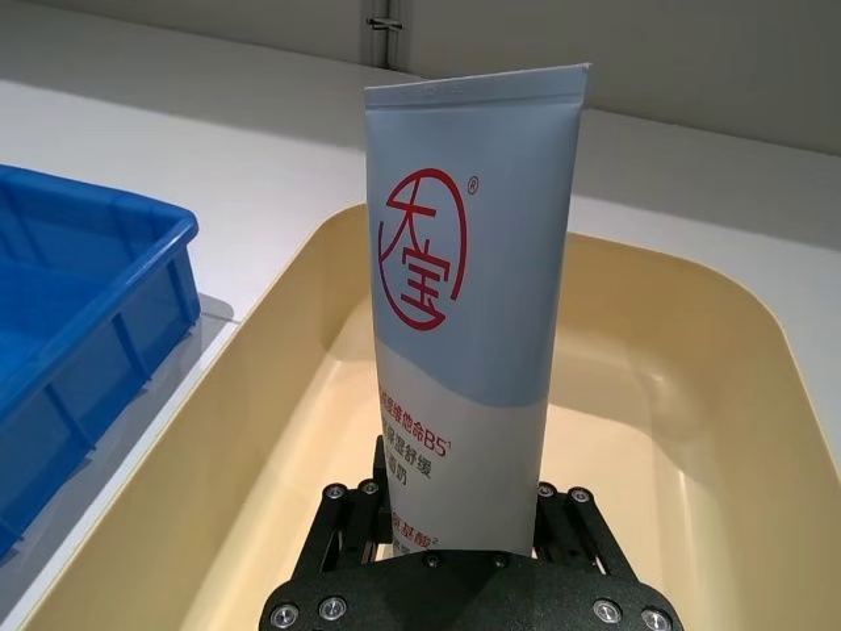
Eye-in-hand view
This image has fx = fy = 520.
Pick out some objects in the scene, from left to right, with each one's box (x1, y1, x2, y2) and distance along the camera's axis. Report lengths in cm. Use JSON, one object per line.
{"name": "blue plastic basket", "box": [0, 166, 200, 556], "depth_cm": 33.8}
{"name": "beige plastic bin", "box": [26, 206, 841, 631], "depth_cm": 30.9}

